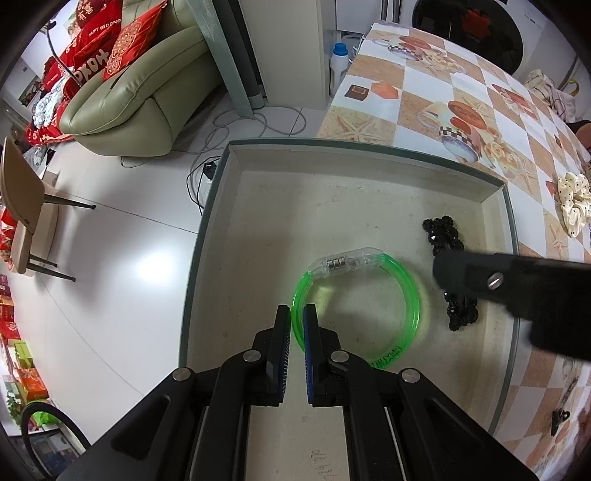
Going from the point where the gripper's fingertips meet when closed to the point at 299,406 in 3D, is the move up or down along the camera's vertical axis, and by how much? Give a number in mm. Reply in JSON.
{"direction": "down", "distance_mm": 63}

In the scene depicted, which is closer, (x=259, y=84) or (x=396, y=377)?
(x=396, y=377)

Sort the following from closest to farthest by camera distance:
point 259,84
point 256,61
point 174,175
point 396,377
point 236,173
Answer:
point 396,377
point 236,173
point 256,61
point 259,84
point 174,175

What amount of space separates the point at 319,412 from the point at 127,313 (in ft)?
3.221

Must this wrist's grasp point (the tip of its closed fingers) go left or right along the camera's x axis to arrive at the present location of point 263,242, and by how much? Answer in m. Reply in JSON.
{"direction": "left", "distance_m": 0.023}

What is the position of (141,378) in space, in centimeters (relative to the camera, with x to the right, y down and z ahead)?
(-65.7, 52.5, 68.1)

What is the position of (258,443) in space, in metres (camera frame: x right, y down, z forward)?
(-0.027, 0.132, 0.116)

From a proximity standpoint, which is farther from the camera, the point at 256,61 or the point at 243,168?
the point at 256,61

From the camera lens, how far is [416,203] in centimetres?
14.7

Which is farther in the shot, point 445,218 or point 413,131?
point 413,131

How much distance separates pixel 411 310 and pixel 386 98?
0.648ft

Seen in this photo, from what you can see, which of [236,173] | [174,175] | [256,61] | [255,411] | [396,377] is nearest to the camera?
[396,377]

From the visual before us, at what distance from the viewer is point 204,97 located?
734 millimetres

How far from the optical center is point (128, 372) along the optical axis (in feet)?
2.267

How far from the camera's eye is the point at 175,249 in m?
0.776

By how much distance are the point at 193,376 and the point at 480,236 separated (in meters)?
0.202

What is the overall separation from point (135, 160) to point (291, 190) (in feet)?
4.080

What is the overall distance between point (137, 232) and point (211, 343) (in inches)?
37.58

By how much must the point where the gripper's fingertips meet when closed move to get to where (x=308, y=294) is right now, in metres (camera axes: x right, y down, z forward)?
(0.006, -0.009, 0.008)

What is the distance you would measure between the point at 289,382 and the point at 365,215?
0.391 feet

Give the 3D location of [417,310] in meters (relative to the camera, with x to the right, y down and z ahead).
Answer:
(0.072, 0.035, 0.121)

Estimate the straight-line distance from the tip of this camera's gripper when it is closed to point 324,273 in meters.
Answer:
0.028

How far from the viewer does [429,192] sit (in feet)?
0.487

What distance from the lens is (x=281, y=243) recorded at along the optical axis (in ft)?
0.489

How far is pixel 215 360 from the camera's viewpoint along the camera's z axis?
0.133 m

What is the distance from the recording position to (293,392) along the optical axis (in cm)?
12.4

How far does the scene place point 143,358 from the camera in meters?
0.699
